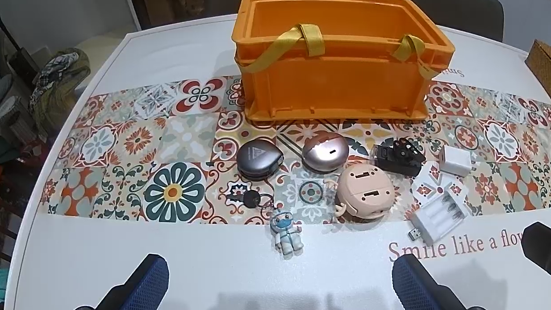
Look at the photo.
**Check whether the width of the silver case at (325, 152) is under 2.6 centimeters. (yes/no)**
No.

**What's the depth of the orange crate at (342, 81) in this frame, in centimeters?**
Roughly 34.6 centimeters.

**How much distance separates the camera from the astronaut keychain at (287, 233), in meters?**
Roughly 0.298 meters.

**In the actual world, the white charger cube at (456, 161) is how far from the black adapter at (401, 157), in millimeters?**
Roughly 92 millimeters.

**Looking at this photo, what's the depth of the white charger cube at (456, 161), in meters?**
Roughly 0.333 meters.

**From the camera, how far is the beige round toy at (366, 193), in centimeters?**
Roughly 29.9 centimeters.

